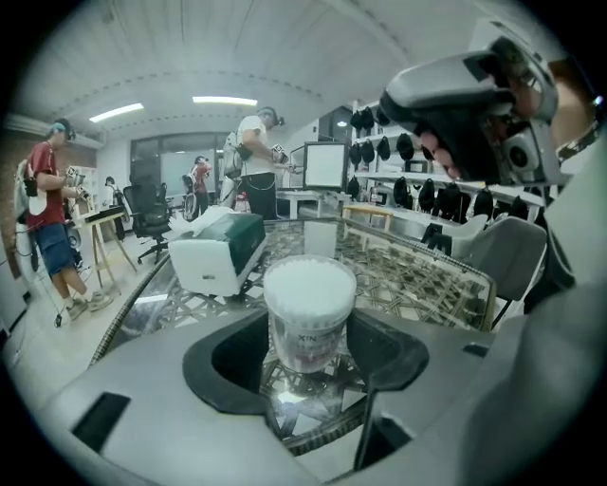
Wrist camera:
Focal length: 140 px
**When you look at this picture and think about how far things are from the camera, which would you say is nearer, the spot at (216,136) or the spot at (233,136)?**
The spot at (233,136)

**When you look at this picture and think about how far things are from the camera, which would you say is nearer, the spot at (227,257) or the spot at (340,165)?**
The spot at (227,257)

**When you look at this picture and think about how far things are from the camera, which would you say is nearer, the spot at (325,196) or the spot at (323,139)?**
The spot at (325,196)

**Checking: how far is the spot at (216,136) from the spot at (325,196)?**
4.27 m

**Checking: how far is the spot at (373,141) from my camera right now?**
1.36 m

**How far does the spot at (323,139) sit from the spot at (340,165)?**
4.80 m

